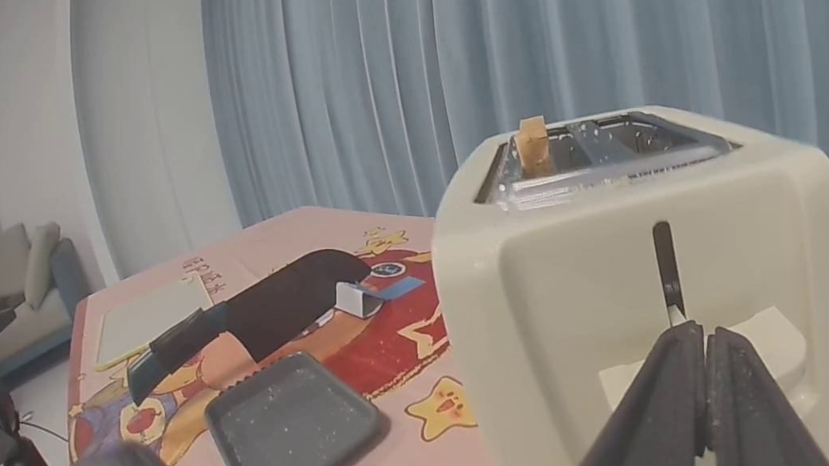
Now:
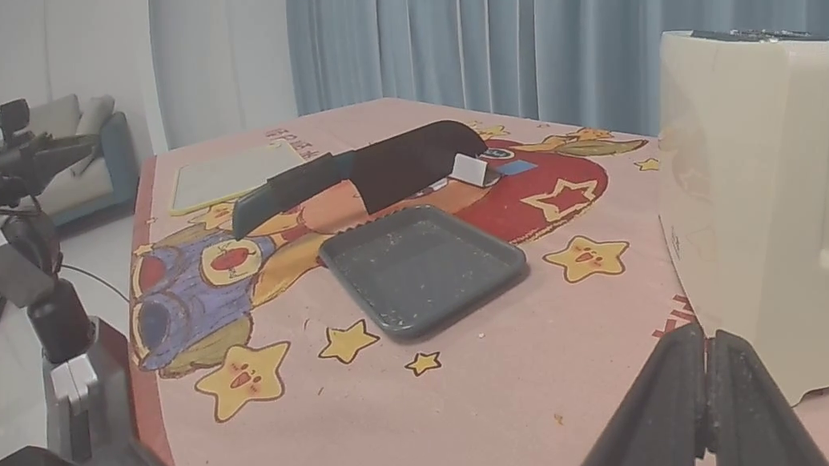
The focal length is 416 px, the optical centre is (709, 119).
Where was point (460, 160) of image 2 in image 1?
[342, 289]
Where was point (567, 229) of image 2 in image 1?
[435, 368]
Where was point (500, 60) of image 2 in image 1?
[419, 143]
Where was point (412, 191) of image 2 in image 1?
[298, 331]
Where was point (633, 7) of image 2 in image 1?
[542, 70]
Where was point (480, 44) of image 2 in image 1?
[398, 128]
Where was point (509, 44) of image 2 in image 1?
[426, 125]
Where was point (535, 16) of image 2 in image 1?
[445, 93]
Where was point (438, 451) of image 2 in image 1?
out of view
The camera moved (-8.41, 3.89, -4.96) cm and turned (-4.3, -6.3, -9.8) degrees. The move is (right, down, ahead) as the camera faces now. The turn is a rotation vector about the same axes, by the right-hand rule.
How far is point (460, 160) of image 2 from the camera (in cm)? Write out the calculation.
Match in image 1: (342, 289)
Lens distortion: too large to triangulate
Depth by eye ≈ 41.2 cm
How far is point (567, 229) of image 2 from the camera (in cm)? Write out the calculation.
Match in image 1: (435, 368)
Lens distortion: too large to triangulate
Depth by eye ≈ 33.1 cm
